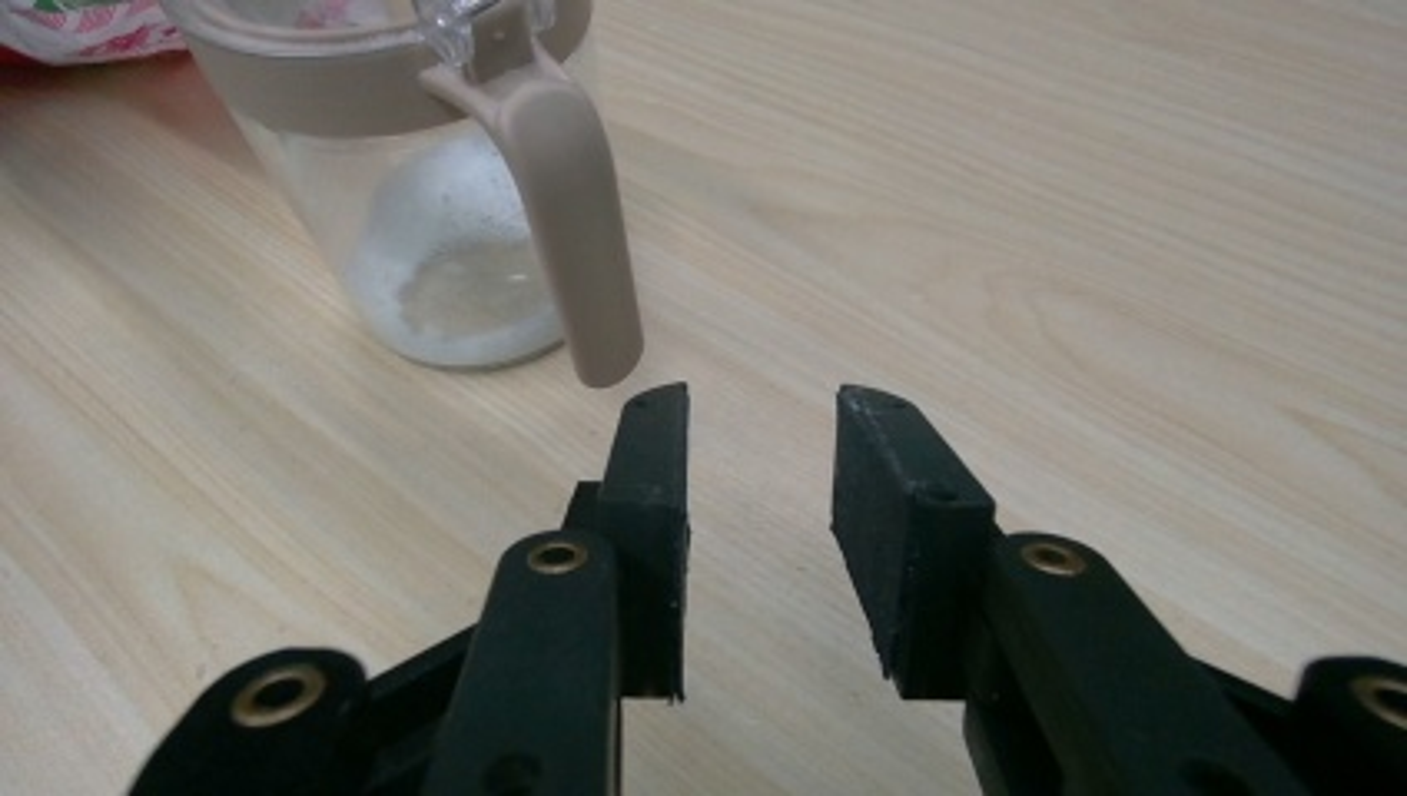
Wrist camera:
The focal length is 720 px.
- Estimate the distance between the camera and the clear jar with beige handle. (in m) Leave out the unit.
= 0.143
